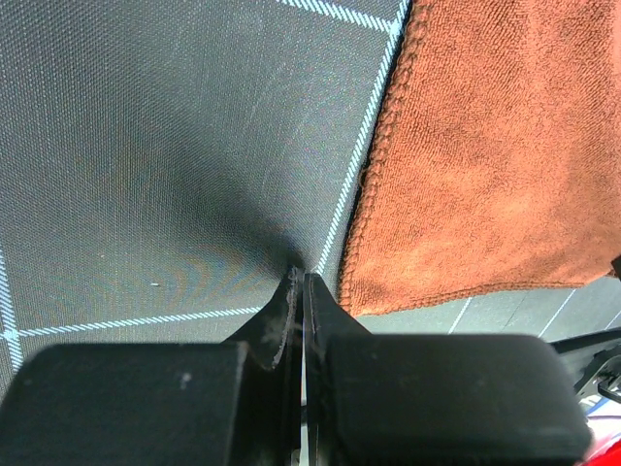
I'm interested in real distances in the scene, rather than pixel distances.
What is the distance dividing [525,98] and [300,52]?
0.097 m

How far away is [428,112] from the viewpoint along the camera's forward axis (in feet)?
0.441

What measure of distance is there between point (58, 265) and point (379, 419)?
115 millimetres

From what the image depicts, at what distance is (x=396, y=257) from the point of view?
170mm

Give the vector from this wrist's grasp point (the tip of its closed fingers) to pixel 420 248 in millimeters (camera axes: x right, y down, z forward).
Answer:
(53, -12, 23)

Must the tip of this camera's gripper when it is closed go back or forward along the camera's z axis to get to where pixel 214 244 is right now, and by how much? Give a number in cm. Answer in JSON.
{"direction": "back", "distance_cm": 2.0}

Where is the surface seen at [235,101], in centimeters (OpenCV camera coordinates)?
(-2.1, -3.7, 10.6)

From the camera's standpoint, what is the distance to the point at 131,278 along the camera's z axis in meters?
0.124

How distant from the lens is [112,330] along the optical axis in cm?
13.2

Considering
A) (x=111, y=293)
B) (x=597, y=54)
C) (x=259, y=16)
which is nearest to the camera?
(x=259, y=16)

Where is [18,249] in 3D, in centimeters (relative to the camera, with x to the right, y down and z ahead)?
(-8.2, 0.4, 10.5)

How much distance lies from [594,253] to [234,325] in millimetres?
220

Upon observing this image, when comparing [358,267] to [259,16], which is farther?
[358,267]

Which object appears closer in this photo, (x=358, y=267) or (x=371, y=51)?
(x=371, y=51)

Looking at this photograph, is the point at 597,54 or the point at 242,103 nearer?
the point at 242,103

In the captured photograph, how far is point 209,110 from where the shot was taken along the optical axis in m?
0.105

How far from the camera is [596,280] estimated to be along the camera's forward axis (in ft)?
0.890

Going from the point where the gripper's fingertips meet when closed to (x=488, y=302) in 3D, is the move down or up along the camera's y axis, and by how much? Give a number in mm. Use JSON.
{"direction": "down", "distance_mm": 22}

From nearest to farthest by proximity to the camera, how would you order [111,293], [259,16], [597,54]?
[259,16], [111,293], [597,54]

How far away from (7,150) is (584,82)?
0.659 ft

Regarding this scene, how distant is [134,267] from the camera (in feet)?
0.399

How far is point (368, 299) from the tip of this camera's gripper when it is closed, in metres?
0.044

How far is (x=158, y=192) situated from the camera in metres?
0.112

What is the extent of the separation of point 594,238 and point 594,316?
5.07 inches

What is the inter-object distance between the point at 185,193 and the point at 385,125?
70mm

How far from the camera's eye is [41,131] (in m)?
0.092

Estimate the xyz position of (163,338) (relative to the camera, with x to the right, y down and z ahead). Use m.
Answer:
(-0.056, 0.039, 0.142)
